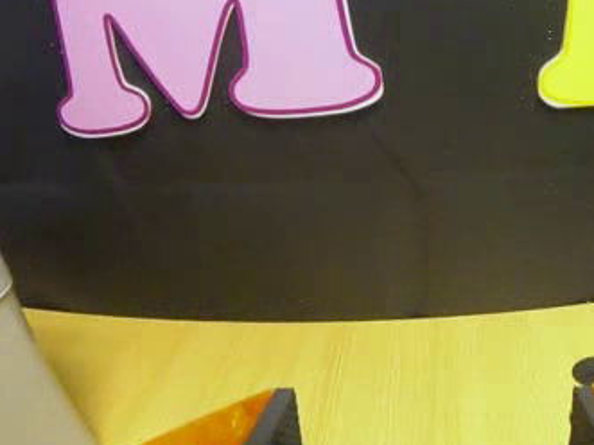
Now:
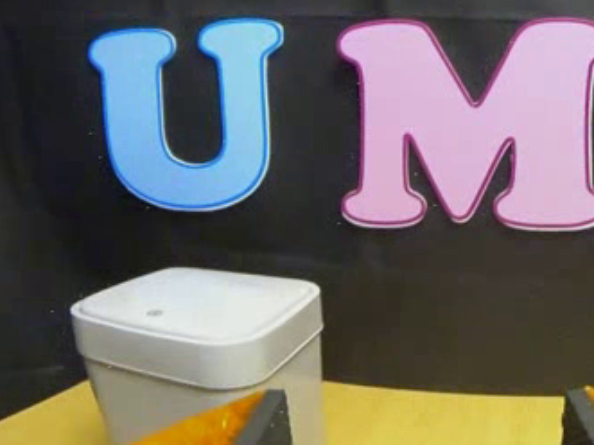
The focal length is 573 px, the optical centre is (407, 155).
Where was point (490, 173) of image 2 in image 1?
[217, 48]
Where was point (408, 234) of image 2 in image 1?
[140, 140]
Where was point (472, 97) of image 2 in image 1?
out of view
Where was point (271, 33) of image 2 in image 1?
out of view
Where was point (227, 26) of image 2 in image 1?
out of view
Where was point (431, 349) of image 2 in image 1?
[212, 276]
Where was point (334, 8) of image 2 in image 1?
out of view
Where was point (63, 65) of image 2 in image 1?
out of view
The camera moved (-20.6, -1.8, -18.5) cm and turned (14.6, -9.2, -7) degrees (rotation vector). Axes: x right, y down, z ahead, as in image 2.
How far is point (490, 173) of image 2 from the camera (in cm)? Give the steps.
In image 1: (217, 48)
Lens distortion: too large to triangulate
Depth ~ 76.3 cm
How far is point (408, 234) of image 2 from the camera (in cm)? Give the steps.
In image 1: (140, 140)
Lens distortion: too large to triangulate
Depth ~ 79.6 cm
